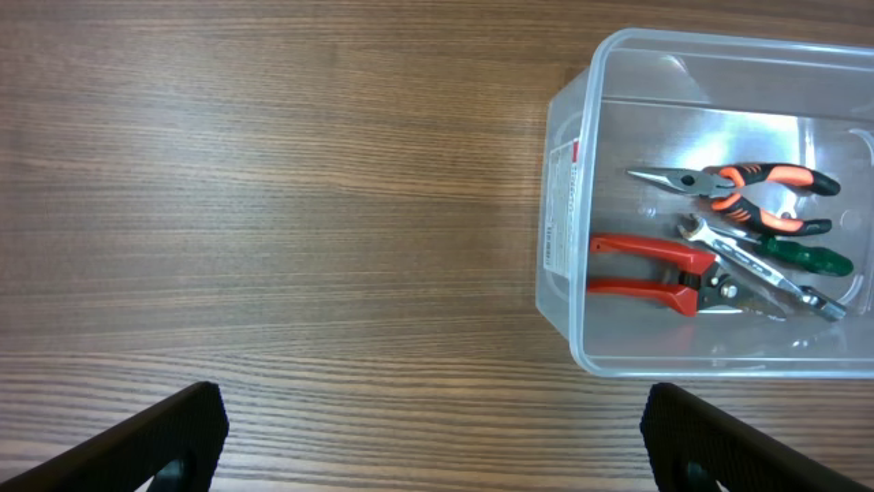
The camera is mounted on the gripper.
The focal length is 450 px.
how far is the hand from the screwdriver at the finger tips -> About 0.388 m
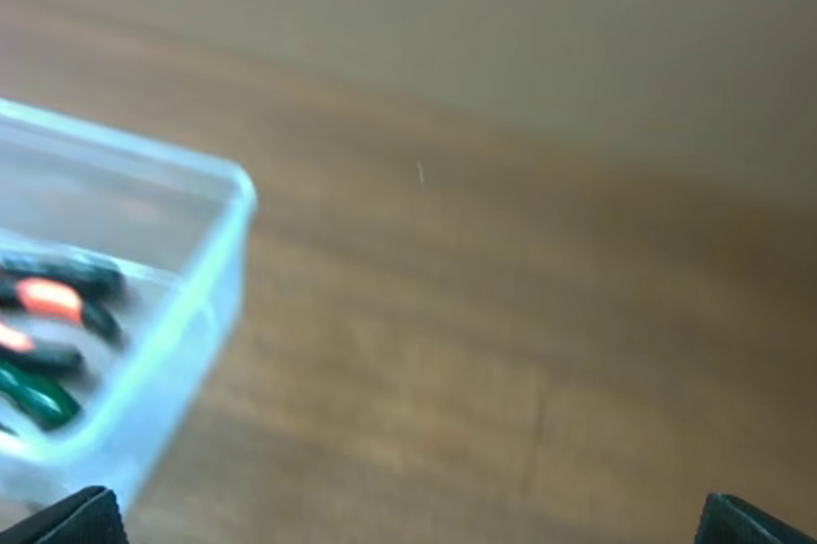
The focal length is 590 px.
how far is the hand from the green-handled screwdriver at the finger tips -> About 0.295 m
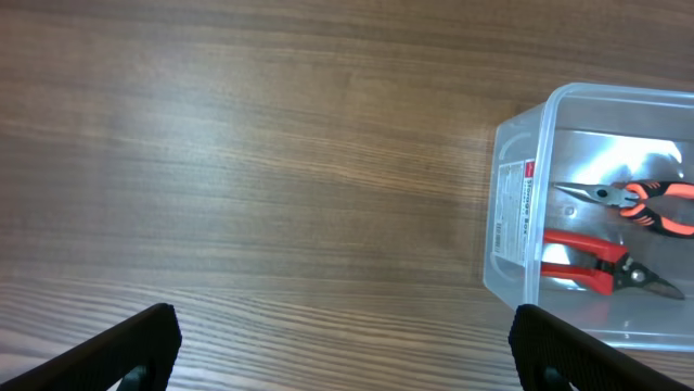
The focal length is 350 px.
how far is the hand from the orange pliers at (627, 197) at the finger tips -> About 0.372 m
